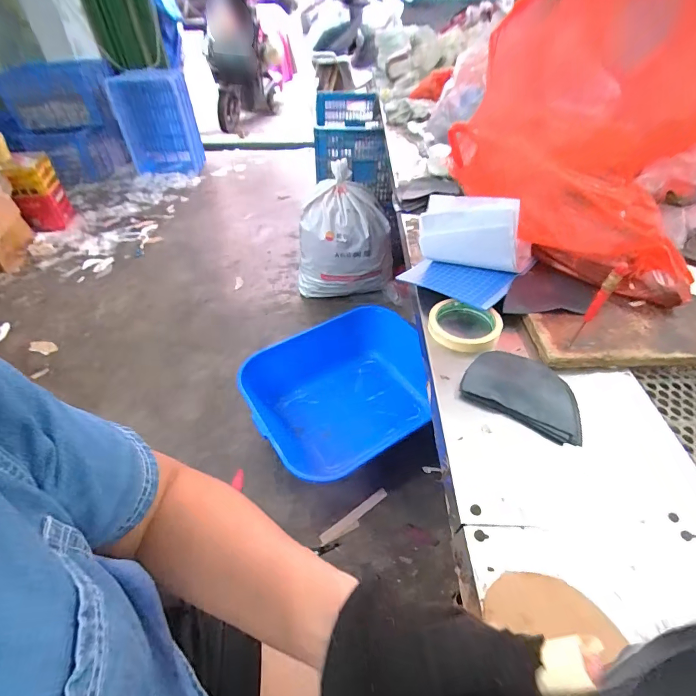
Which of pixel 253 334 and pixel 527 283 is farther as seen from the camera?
pixel 253 334

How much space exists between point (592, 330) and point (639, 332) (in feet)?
0.225

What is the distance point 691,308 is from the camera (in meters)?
0.519

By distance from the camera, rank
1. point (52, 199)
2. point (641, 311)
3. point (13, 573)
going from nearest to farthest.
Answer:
point (13, 573) → point (641, 311) → point (52, 199)

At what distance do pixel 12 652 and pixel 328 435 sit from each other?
3.632ft

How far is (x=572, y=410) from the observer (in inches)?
16.10

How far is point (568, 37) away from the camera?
0.706 m

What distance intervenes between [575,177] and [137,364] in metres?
1.478

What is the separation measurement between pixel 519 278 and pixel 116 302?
176.1cm

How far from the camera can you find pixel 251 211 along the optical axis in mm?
2535

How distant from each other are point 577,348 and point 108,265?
2140 millimetres

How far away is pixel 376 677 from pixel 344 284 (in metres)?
1.566

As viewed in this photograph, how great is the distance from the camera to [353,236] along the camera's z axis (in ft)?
4.921

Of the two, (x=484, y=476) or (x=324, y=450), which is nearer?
(x=484, y=476)

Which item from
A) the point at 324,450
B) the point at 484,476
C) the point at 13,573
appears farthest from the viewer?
the point at 324,450

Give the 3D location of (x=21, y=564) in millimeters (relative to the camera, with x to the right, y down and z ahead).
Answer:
(-131, 87, 154)

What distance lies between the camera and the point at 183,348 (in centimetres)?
151.1

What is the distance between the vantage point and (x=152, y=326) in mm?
1634

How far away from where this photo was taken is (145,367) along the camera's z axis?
144.9 cm

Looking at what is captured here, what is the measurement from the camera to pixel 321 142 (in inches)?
60.73

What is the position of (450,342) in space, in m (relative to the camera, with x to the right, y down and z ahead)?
(0.133, -0.007, 0.499)

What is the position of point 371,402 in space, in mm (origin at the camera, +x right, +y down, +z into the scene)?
(79, 187, 1306)

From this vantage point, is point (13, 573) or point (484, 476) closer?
point (13, 573)
